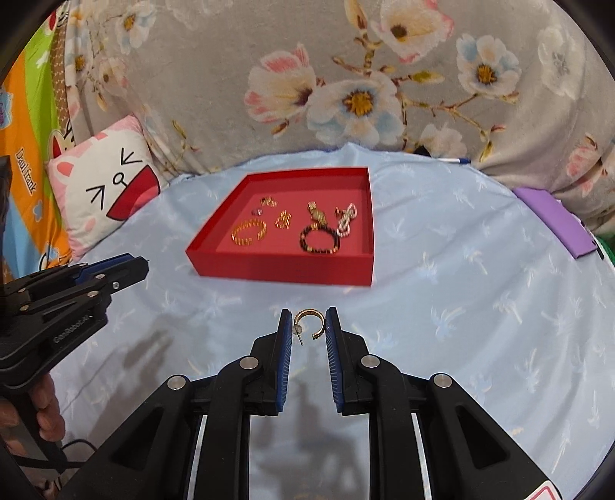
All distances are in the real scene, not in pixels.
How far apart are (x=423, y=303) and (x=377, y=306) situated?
0.054m

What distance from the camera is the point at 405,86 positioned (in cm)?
37.6

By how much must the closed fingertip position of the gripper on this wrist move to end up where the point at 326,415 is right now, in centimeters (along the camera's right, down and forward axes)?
(1.3, 9.6, 3.9)

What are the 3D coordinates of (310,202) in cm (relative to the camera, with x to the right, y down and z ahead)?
(0.2, -9.5, 39.8)

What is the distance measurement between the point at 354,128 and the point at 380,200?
222 millimetres

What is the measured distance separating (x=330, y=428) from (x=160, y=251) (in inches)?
15.85

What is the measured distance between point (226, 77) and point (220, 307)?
0.500 meters

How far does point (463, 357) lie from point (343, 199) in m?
0.326

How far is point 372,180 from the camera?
433 millimetres

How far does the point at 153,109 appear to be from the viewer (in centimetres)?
46.6

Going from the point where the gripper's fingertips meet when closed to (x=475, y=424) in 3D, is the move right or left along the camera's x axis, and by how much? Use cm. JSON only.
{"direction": "right", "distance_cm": 4.8}

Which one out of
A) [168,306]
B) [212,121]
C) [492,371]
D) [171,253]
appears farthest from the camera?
[212,121]

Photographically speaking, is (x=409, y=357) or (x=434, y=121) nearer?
(x=409, y=357)

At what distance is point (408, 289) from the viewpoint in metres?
0.258

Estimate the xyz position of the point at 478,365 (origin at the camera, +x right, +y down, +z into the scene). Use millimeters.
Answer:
(165, 104, 171)

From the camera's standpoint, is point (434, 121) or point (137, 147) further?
point (137, 147)

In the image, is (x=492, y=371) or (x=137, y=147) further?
(x=137, y=147)

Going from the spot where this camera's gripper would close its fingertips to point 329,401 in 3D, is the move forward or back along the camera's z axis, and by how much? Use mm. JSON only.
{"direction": "forward", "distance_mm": 50}

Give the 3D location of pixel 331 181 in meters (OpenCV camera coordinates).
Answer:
(0.043, -0.147, 0.435)

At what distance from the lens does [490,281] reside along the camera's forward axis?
24.5cm

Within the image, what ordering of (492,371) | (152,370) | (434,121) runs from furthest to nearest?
(434,121), (152,370), (492,371)

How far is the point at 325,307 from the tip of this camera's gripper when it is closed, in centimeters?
13.1

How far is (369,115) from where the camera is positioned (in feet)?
1.492

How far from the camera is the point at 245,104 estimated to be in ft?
1.531

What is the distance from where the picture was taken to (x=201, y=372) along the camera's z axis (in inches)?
8.18

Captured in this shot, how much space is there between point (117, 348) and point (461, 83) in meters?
0.768

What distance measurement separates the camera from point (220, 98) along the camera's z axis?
0.450 metres
